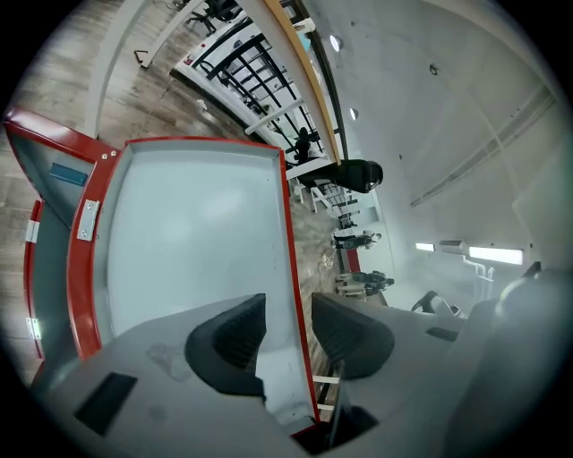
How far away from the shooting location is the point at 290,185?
6.716 ft

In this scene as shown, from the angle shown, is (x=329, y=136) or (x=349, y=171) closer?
(x=329, y=136)

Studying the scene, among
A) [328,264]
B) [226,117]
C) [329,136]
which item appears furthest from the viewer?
[328,264]

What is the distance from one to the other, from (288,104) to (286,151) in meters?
0.918

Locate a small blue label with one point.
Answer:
(67,171)

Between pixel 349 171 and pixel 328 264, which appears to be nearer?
pixel 349 171

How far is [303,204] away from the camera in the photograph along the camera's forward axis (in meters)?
2.434

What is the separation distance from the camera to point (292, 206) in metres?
1.935

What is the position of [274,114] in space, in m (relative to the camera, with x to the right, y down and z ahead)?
(-0.140, -1.107, 1.078)

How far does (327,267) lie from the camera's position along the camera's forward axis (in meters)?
3.115

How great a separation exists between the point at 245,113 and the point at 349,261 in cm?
530.9

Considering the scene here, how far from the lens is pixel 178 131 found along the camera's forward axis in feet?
1.902

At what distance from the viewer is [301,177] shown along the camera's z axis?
4.367 ft

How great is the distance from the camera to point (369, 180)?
102.0 cm

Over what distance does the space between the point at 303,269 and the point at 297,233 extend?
0.507 meters

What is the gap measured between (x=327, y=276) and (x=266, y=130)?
9.746 feet

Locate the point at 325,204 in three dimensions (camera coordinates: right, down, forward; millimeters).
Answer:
(1289, -850, 4663)

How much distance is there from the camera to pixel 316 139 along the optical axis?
1.282 meters
